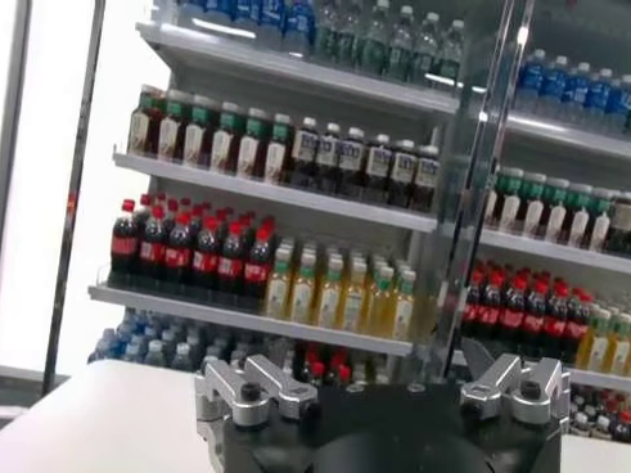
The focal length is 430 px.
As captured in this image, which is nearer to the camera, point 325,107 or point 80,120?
point 80,120

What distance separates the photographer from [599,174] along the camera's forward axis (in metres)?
1.48

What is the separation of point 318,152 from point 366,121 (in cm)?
32.0

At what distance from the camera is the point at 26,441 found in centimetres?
45.6

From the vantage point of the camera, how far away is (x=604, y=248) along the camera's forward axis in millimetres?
1230

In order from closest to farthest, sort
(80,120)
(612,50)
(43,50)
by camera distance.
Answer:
(80,120), (612,50), (43,50)

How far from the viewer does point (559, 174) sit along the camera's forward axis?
4.862 feet

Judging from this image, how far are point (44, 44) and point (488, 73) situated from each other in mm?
1671

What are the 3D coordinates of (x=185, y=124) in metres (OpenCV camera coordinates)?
(-0.349, -0.304, 1.185)

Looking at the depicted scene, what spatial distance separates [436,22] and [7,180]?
169.8 centimetres

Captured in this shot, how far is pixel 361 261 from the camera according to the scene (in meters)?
1.23

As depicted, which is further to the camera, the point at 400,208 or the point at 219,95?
the point at 219,95

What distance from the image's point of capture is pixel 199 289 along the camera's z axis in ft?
3.93

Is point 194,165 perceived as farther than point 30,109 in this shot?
No

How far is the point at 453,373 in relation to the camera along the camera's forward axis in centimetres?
138.3

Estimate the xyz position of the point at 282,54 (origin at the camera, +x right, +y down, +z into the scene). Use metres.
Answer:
(-0.089, -0.496, 1.176)

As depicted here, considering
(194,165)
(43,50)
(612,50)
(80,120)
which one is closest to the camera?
(80,120)

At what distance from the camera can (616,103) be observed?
1.22m

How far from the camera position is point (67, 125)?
1761mm

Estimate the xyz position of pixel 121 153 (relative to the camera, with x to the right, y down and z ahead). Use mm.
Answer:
(-503, -215, 1151)

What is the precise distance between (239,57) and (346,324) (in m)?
0.79

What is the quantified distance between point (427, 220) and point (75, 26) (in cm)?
156.3

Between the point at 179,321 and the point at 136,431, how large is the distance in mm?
876
